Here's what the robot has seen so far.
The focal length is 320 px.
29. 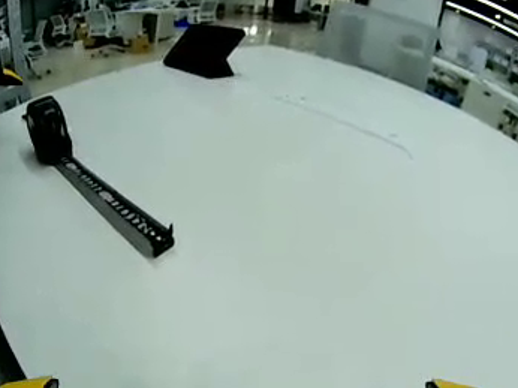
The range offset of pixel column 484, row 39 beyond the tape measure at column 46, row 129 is 3.192 metres.
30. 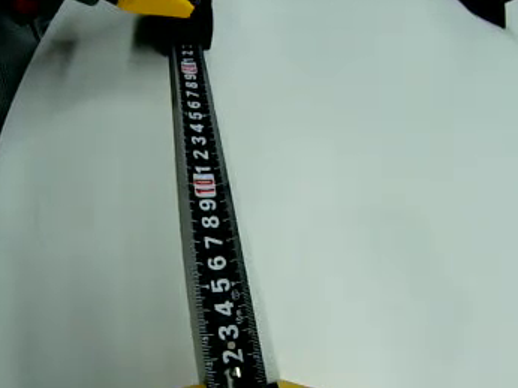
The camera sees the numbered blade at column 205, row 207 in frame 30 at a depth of 0.141 metres.
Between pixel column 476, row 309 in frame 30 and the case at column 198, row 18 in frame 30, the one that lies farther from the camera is the case at column 198, row 18 in frame 30.
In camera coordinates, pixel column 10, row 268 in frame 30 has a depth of 0.134 metres.
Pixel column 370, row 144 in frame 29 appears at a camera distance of 0.495 metres.
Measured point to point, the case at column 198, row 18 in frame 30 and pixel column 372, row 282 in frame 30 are 0.205 metres apart.
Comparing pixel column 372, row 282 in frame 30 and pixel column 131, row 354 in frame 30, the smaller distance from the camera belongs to pixel column 131, row 354 in frame 30.
